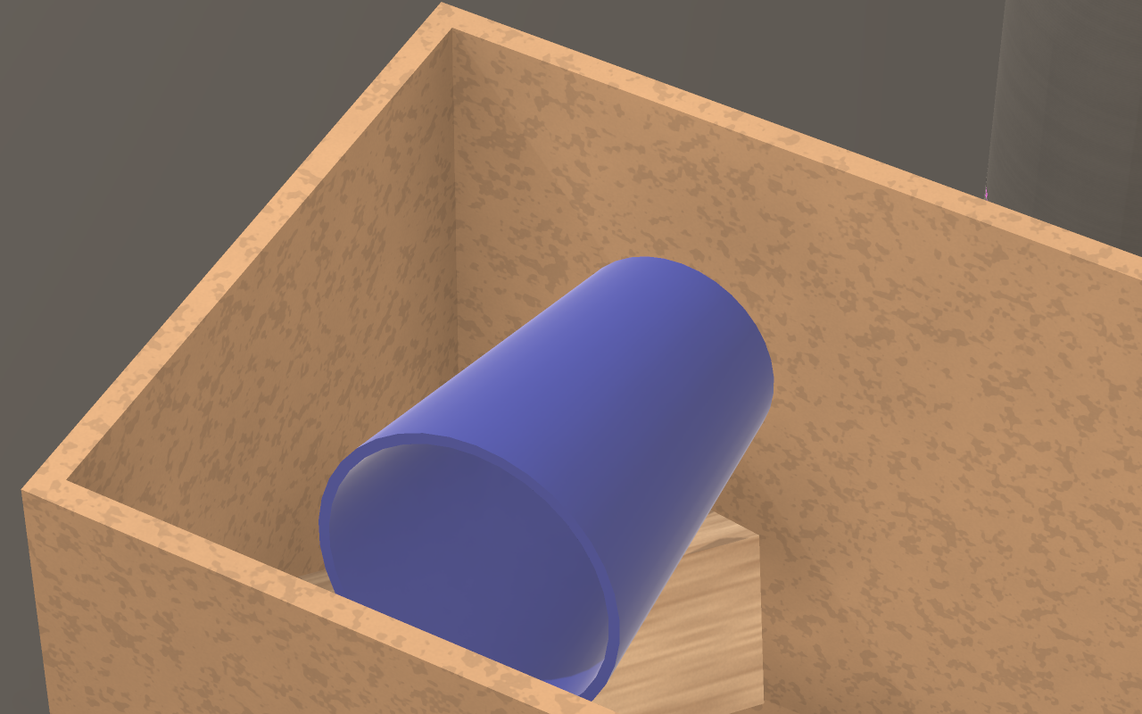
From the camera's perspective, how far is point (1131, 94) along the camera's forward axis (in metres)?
1.081

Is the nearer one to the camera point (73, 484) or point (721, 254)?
point (73, 484)

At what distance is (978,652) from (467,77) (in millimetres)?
216

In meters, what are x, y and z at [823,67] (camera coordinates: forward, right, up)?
(1.430, 0.086, 0.098)

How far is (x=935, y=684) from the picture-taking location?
118.8 centimetres

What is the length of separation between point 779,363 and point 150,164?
33.3cm

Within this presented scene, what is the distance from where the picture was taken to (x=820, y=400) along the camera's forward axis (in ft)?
3.720

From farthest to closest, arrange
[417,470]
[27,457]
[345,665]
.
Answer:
[27,457]
[417,470]
[345,665]

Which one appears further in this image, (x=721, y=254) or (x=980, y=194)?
(x=980, y=194)

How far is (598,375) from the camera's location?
102.3cm

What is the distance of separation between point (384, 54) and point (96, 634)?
451 millimetres

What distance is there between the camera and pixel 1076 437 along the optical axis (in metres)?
1.094

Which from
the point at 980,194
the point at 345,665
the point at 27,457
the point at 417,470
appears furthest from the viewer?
the point at 980,194

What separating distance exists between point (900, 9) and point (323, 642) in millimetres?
541

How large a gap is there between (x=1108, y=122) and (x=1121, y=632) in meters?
0.142

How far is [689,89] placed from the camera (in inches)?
55.97

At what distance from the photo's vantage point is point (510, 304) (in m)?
1.172

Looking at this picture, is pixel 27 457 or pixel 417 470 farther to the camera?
pixel 27 457

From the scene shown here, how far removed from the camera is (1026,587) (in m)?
1.142

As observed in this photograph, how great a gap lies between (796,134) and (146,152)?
37.4 cm

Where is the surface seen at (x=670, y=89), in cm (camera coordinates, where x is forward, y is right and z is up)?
(109.3, 2.6, 6.9)

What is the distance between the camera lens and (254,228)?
1056 mm

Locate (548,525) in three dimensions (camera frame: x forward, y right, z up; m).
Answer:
(1.079, -0.006, -0.043)
